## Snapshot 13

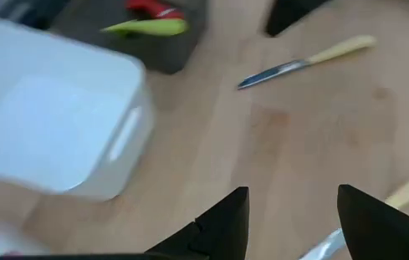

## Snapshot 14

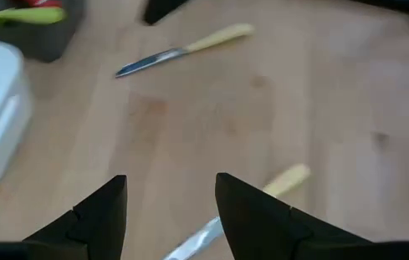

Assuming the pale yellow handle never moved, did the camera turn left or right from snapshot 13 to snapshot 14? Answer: right
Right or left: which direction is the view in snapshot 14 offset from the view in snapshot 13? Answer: right
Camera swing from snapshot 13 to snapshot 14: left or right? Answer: right
